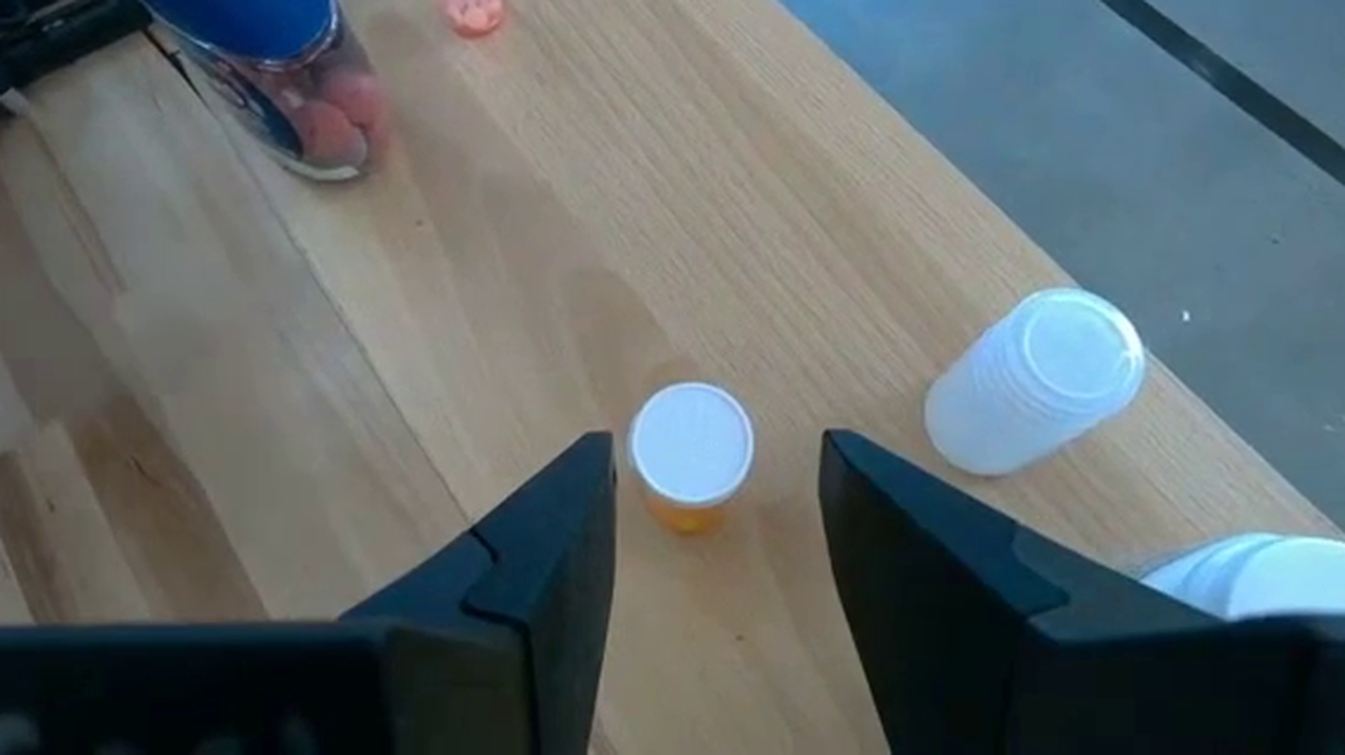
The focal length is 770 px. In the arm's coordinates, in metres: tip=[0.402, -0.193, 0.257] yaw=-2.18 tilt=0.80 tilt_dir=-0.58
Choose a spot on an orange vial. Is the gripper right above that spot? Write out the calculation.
Orange vial: at (692, 457)
Where the gripper would land: (709, 575)
Gap right in the picture ≈ -0.005 m
Gap up in the picture ≈ 0.016 m
Picture right, in the arm's axes = (cos(yaw), sin(yaw)) = (cos(-2.18), sin(-2.18)) = (-0.572, -0.820)
Picture up, in the arm's axes = (-sin(yaw), cos(yaw)) = (0.820, -0.572)
Move = gap right × picture right + gap up × picture up = -0.005 × (-0.572, -0.820) + 0.016 × (0.820, -0.572) = (0.016, -0.005) m
New position = tip + move = (0.402, -0.193) + (0.016, -0.005) = (0.418, -0.198) m
Distance to move = √(0.016² + (-0.005)²) = 0.017 m
Lined up (within 0.02 m)? 0.017 < 0.02, so yes
